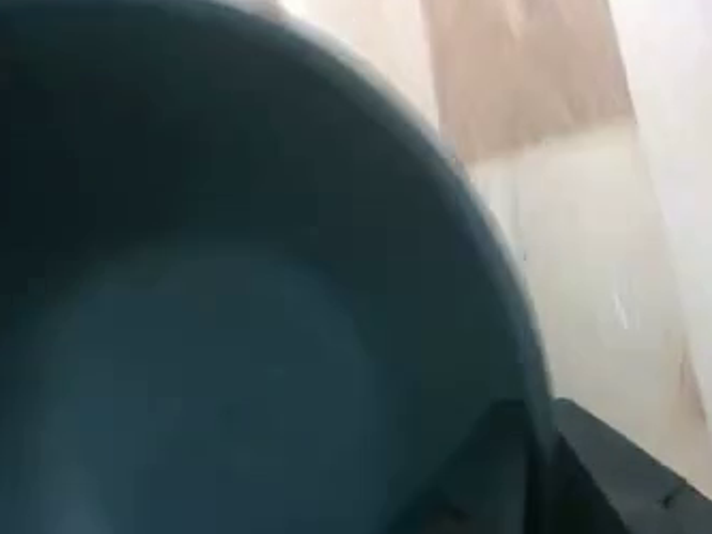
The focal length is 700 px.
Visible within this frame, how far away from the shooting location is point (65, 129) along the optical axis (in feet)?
0.438

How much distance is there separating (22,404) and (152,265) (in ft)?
0.126

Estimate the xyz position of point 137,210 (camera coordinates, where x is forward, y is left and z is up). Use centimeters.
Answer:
(14.3, 4.2, 1.1)

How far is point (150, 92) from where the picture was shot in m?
0.128

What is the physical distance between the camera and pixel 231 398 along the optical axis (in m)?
0.143

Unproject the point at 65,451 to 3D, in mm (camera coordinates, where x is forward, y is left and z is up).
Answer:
(148, 58, -38)

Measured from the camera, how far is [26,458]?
148 mm

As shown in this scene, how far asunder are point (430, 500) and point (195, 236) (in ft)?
0.294

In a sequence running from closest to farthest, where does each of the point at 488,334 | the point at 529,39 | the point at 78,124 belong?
the point at 488,334, the point at 78,124, the point at 529,39

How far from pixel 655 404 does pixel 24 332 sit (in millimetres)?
130

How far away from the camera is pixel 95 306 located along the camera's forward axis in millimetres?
149

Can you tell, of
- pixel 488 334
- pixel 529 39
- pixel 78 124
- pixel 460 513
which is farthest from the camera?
pixel 529 39

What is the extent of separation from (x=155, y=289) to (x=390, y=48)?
9.3 cm

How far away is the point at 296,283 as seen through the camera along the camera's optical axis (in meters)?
0.140

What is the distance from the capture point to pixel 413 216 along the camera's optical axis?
0.393 feet

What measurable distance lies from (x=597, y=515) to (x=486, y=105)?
0.124m

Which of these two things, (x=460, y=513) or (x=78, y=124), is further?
(x=78, y=124)

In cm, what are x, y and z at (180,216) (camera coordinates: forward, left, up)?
(14.3, 3.4, 1.0)

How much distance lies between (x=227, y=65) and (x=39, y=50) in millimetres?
31

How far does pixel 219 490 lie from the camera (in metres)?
0.141

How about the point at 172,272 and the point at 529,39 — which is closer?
the point at 172,272

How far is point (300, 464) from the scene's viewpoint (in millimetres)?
137
